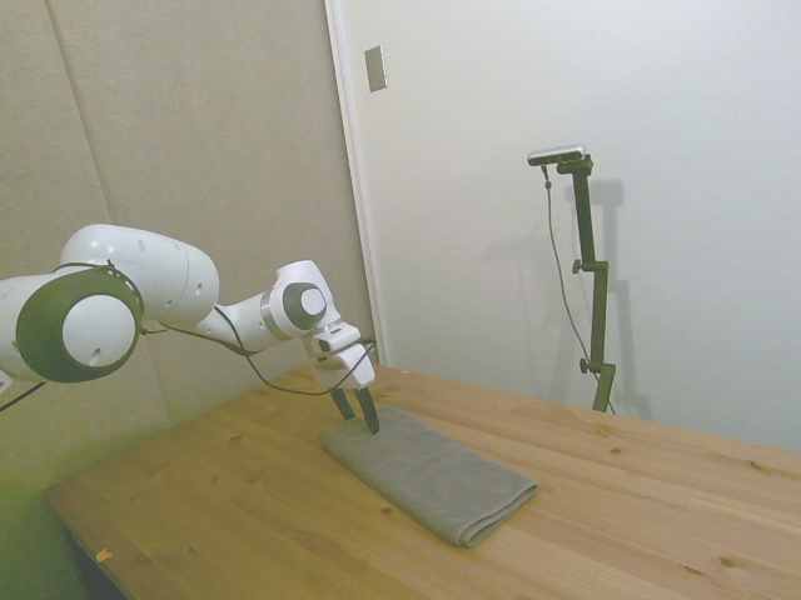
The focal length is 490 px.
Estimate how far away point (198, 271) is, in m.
0.626
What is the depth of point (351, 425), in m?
0.997
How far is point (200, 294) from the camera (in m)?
0.632
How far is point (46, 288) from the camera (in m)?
0.452
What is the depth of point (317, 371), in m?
1.009
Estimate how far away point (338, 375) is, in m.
0.928
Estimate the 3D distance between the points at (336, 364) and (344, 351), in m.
0.062
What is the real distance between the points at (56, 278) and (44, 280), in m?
0.010
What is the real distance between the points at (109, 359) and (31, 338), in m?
0.064
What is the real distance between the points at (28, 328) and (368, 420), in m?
0.589
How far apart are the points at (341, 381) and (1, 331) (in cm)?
55.6
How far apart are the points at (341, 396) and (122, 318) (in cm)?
56.7
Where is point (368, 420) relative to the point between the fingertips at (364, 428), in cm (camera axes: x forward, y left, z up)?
-5.1, -1.1, 2.7
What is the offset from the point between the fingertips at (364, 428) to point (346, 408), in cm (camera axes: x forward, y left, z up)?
2.8, 4.0, 3.3
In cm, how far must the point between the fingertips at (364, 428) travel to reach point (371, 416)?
6.0
